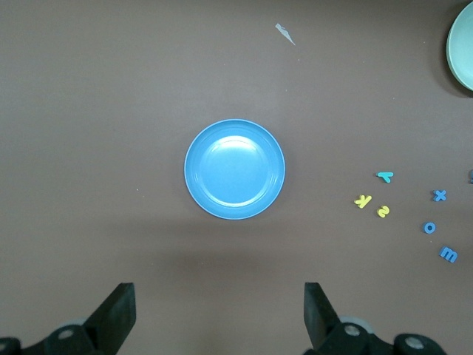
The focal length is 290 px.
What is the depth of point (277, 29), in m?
0.569
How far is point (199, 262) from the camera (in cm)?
59.8
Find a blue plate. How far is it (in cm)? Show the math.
Position in the image: (233, 166)
Edges: (199, 133), (270, 204)
Apparent span = √((270 − 199)² + (204 − 133)²) = 100 px
True span ≈ 19.6 cm
Depth = focal length × true span / apparent span = 290 × 19.6 / 100 = 56.8 cm
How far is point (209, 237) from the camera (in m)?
0.595
